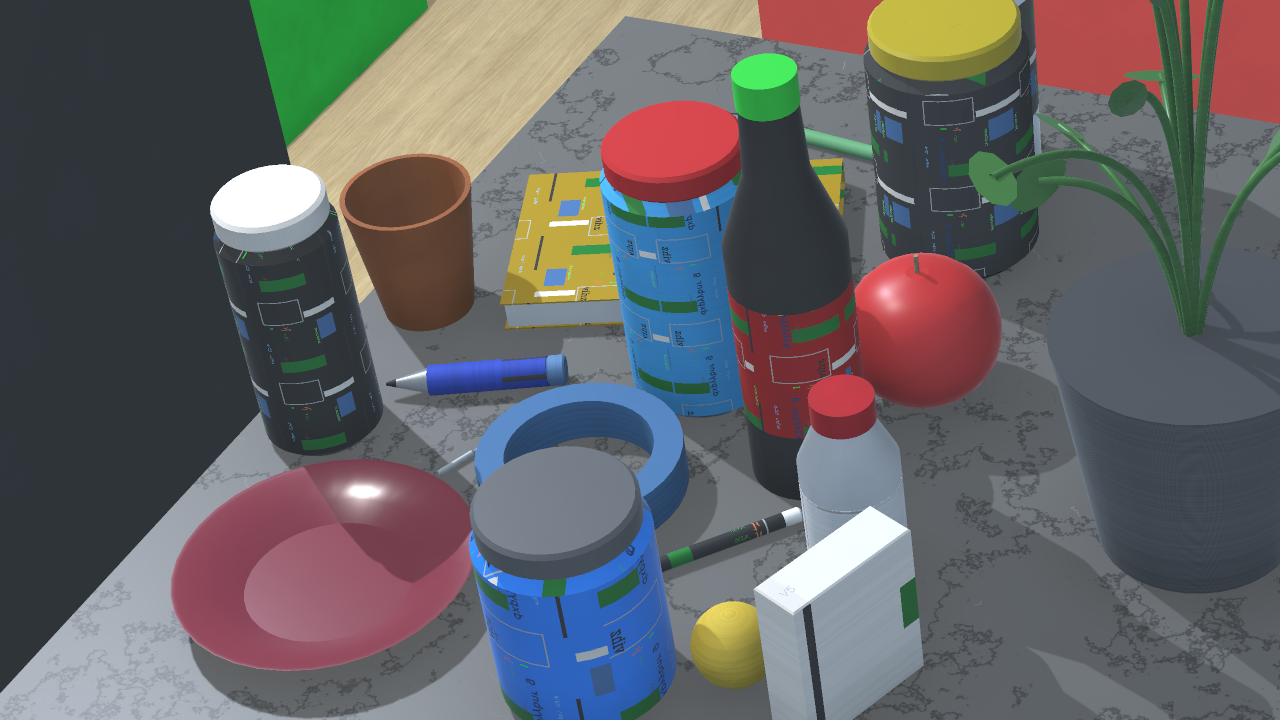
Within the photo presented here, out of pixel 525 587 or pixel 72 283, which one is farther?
pixel 72 283

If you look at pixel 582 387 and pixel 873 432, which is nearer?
pixel 873 432

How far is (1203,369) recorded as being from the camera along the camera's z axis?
48.44 inches

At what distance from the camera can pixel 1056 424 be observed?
1.396 meters

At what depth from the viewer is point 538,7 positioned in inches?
134.92

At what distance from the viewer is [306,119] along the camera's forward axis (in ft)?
10.727

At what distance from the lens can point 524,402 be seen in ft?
4.684

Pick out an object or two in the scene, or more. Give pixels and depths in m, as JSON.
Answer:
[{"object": "pen", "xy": [731, 539], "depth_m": 1.351}, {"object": "jar", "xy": [296, 309], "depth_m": 1.389}]

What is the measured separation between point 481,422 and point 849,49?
59.0cm

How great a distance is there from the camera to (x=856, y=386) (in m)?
1.251

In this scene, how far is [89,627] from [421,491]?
17.6 cm

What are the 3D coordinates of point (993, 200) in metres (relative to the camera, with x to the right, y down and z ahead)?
(0.141, -0.064, 1.116)

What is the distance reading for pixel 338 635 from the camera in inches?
52.66

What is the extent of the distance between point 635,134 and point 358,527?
24.0 centimetres

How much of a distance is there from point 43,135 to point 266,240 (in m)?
0.461

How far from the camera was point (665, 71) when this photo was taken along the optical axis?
5.593 feet

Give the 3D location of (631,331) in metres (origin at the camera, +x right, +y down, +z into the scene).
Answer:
(-0.004, -0.014, 1.420)

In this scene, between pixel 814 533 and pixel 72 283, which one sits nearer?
pixel 814 533
